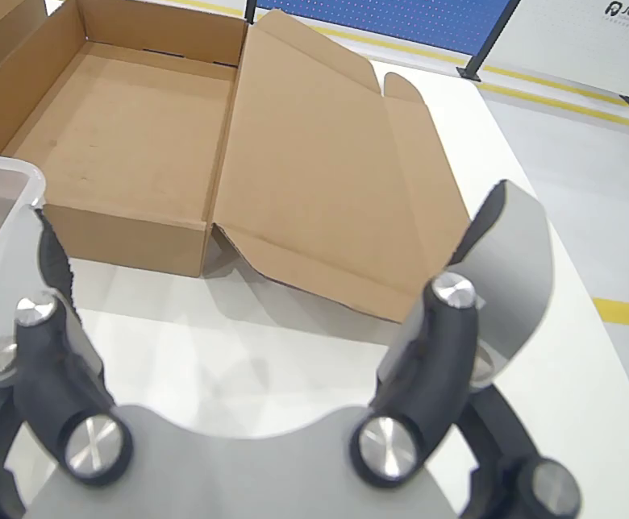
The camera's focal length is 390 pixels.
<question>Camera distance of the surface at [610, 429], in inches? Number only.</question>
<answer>13.6</answer>
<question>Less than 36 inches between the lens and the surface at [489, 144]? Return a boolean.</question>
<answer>true</answer>
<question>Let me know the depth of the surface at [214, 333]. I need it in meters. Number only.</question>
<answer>0.287</answer>
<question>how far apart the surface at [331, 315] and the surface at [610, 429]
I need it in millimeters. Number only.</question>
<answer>233</answer>
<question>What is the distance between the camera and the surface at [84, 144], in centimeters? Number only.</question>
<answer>33.4</answer>
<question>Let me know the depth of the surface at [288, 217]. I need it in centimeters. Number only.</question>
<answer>29.7</answer>
